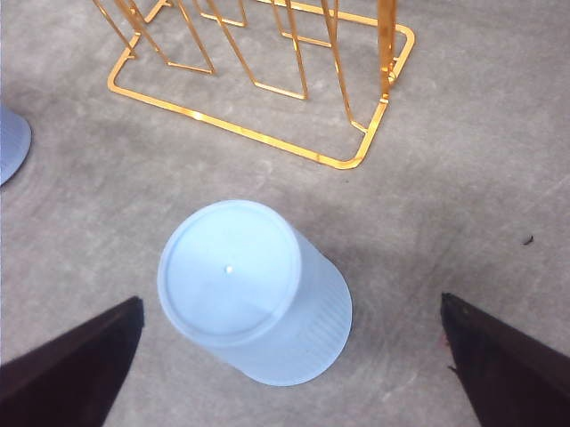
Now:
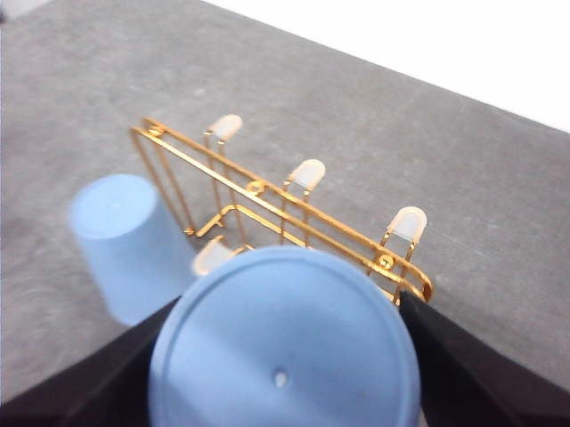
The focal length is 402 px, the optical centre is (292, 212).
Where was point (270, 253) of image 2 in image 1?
moved
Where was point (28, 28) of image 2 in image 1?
out of view
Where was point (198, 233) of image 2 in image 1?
[144, 20]
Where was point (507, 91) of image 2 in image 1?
out of view
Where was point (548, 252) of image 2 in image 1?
out of view
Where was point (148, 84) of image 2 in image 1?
out of view
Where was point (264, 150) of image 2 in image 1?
out of view
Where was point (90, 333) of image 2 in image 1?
[52, 141]
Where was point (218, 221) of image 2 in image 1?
[165, 3]
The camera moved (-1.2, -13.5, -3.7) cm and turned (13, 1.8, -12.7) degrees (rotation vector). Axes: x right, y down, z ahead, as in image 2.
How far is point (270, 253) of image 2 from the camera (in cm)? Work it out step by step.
Match in image 1: it moved, so can't triangulate
Depth ≈ 10.2 cm
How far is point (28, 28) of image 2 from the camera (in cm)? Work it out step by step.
Match in image 1: out of view, so can't triangulate
Depth ≈ 69.0 cm
